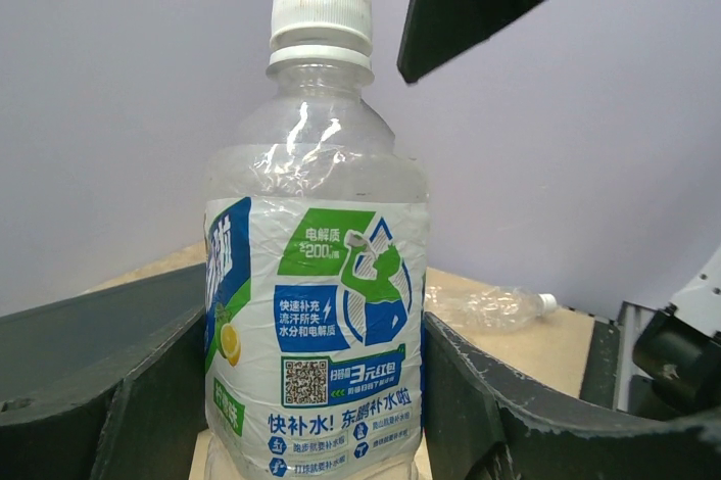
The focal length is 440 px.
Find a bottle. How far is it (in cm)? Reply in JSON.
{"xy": [317, 220], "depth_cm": 10.2}
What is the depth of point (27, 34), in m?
0.55
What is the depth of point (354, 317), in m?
0.11
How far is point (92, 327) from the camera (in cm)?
55.0
